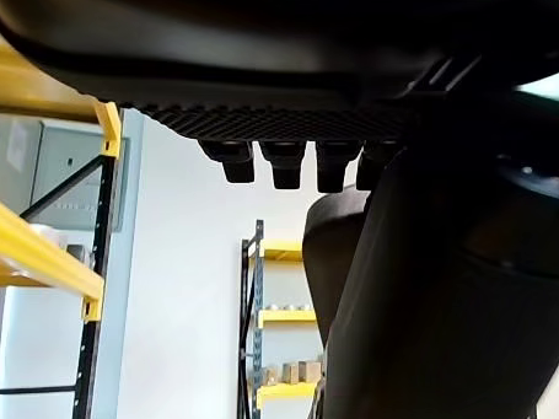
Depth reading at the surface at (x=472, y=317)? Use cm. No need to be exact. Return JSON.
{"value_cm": 6}
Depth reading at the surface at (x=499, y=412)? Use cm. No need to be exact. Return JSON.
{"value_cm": 7}
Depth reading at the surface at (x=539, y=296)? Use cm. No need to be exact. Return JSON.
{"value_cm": 6}
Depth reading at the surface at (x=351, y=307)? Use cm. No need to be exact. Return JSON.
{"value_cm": 8}
